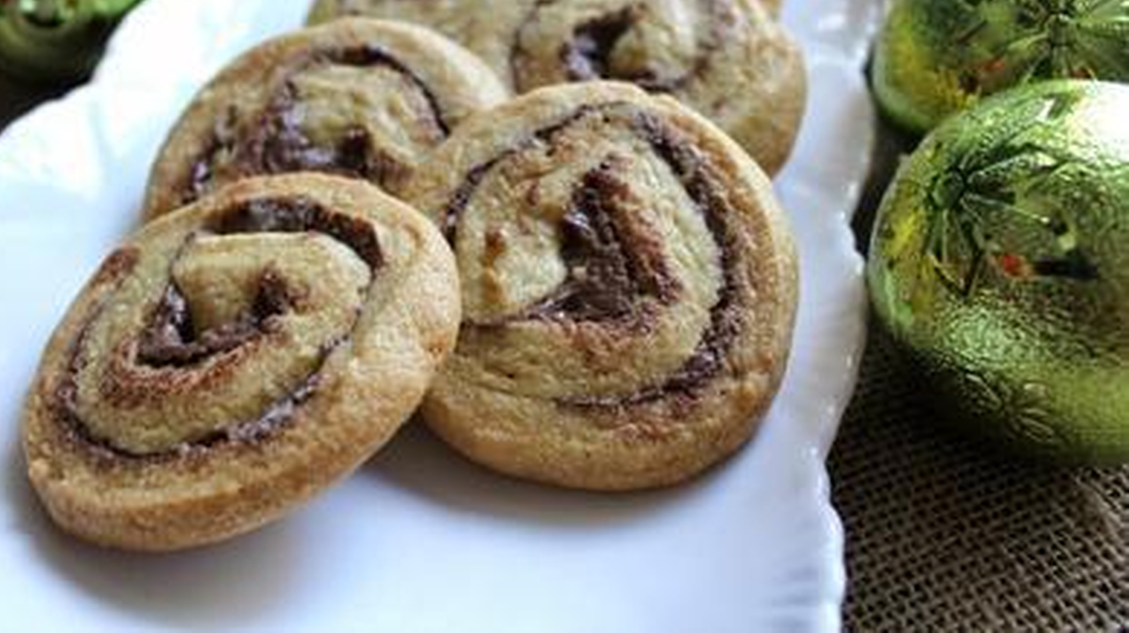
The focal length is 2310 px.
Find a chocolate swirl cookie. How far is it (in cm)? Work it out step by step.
Pixel: (239, 361)
Edges: (42, 495), (430, 227)
Size in the image = sqrt((430 - 42)**2 + (495 - 227)**2) = 472 px
Real size ~ 7.5 cm
Depth = focal length * real size / size in the image = 2310 * 7.5 / 472 = 36.7 cm
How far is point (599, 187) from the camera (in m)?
0.39
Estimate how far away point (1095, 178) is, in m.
0.36
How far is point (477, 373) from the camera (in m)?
0.38
